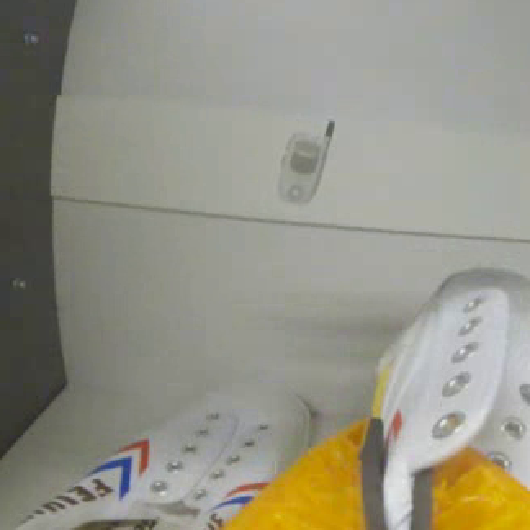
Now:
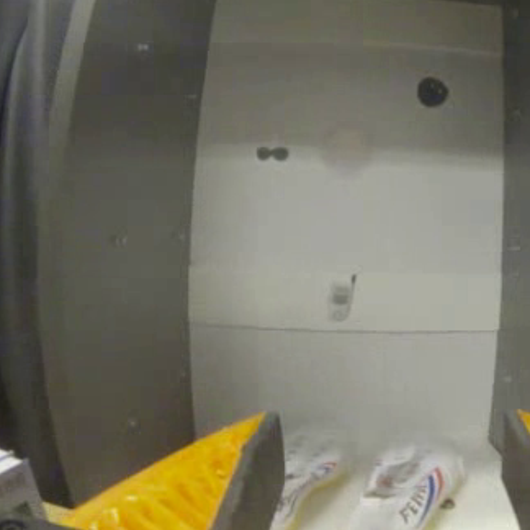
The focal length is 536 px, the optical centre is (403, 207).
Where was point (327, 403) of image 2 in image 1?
[272, 349]
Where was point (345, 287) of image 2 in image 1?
[315, 143]
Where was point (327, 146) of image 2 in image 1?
out of view
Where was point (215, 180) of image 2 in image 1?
out of view
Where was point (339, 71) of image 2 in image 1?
out of view
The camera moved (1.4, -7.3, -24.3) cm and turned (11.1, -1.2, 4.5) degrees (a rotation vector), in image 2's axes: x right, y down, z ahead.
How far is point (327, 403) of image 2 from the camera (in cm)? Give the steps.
Match in image 1: (272, 349)
Lens distortion: too large to triangulate
Depth ≈ 55.0 cm
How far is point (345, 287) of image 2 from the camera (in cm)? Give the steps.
Match in image 1: (315, 143)
Lens distortion: too large to triangulate
Depth ≈ 56.3 cm
